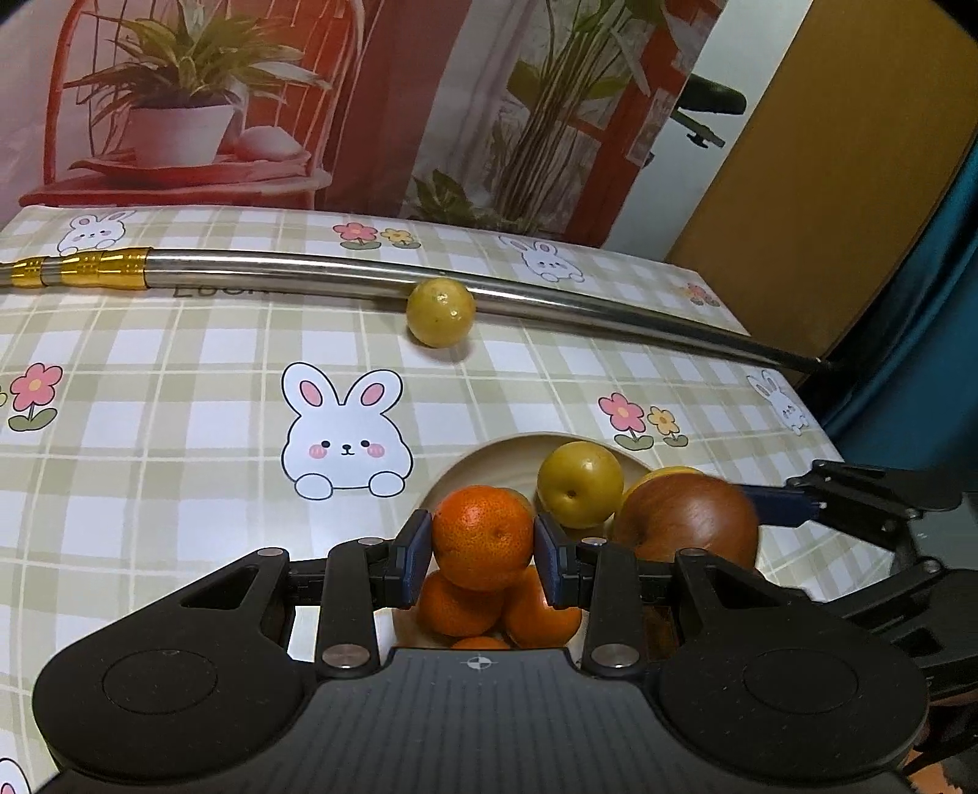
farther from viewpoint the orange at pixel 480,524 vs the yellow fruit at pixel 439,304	the yellow fruit
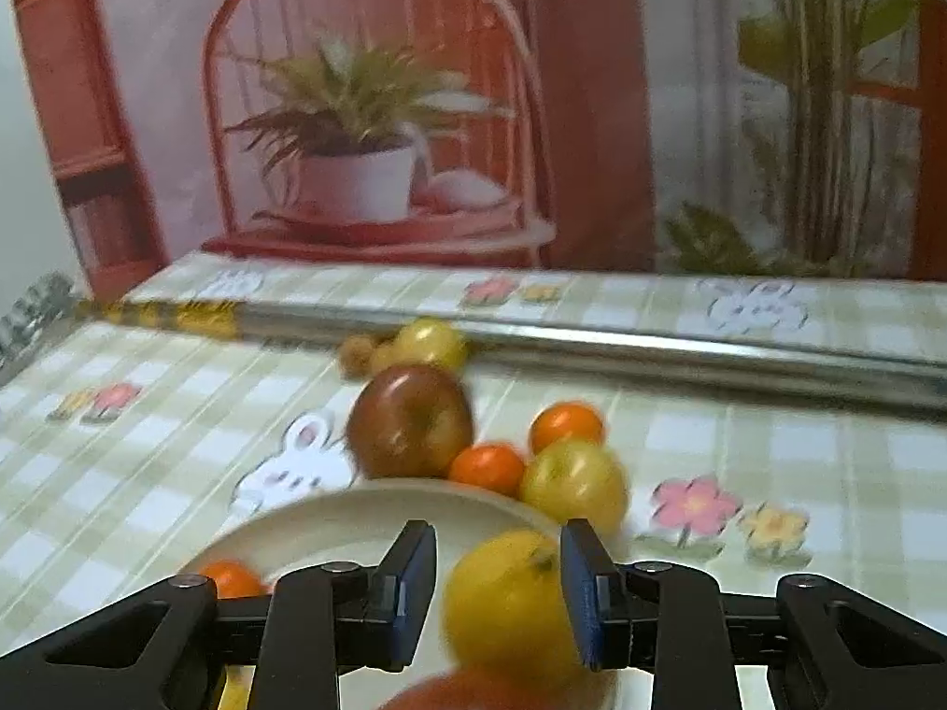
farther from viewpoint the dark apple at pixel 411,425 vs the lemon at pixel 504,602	the dark apple
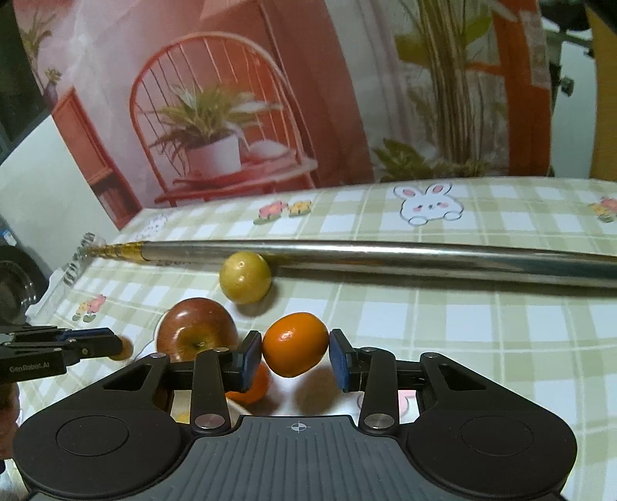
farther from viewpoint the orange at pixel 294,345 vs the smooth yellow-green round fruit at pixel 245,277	the smooth yellow-green round fruit
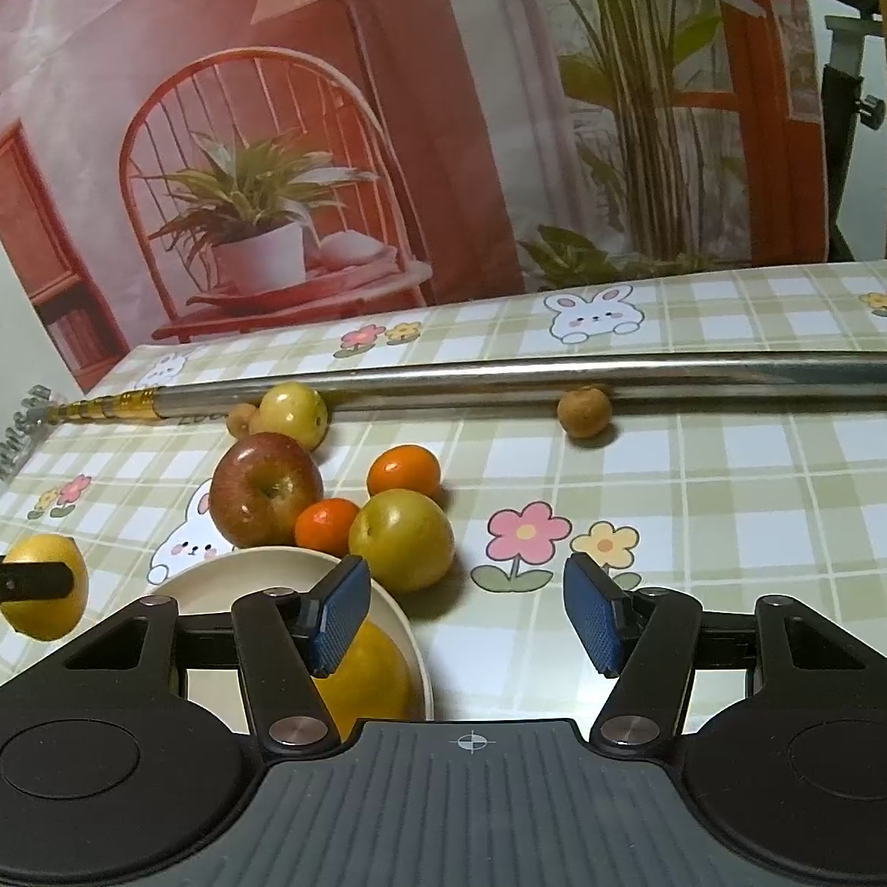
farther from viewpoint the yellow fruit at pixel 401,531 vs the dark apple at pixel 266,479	the dark apple
